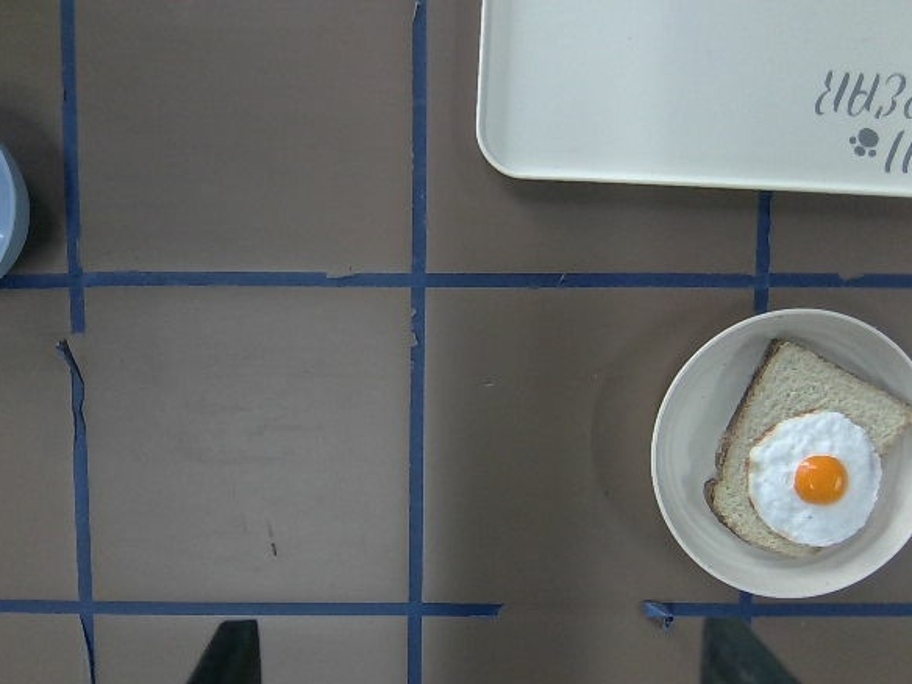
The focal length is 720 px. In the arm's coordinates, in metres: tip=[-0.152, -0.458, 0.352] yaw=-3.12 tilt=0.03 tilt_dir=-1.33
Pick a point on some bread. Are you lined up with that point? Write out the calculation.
Bread: pixel (794, 383)
Spot straight below the gripper: (439, 418)
Offset right in the picture ≈ 0.243 m
Offset up in the picture ≈ 0.024 m
Picture right, in the arm's axes = (cos(yaw), sin(yaw)) = (cos(-3.12), sin(-3.12)) = (-1.000, -0.022)
Picture up, in the arm's axes = (-sin(yaw), cos(yaw)) = (0.022, -1.000)
Move = offset right × picture right + offset up × picture up = 0.243 × (-1.000, -0.022) + 0.024 × (0.022, -1.000) = (-0.242, -0.029) m
New position = tip + move = (-0.152, -0.458) + (-0.242, -0.029) = (-0.394, -0.487) m
Distance to move = √((-0.242)² + (-0.029)²) = 0.244 m
Lined up (within 0.02 m)? 0.244 ≥ 0.02, so no
